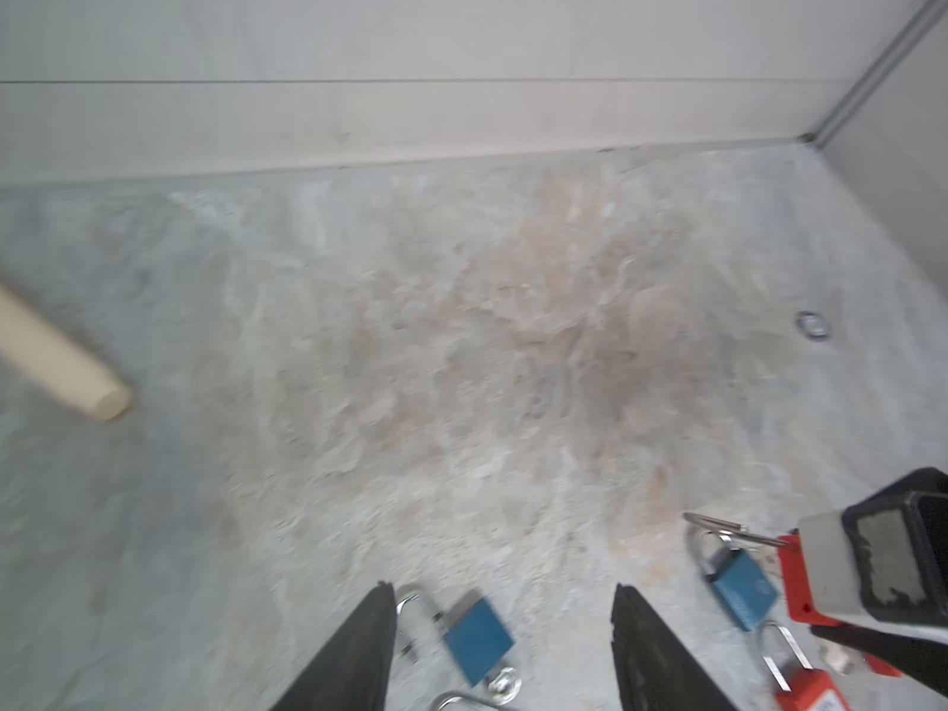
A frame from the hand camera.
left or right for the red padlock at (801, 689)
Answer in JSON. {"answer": "right"}
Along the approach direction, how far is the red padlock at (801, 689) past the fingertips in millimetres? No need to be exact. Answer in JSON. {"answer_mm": 99}
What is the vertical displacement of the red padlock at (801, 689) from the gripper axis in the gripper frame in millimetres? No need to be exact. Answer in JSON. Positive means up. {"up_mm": -231}
